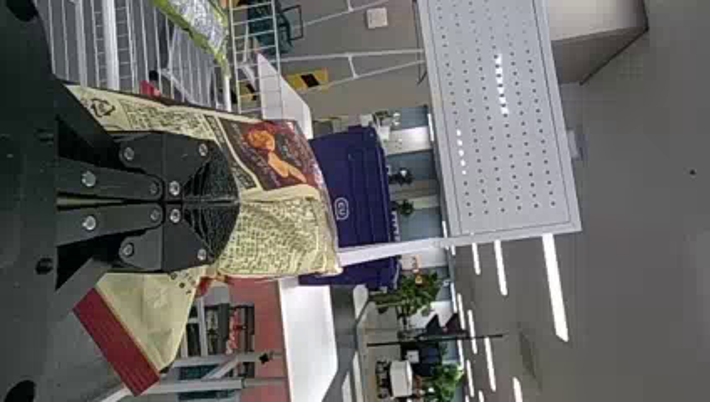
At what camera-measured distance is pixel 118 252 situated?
127 mm
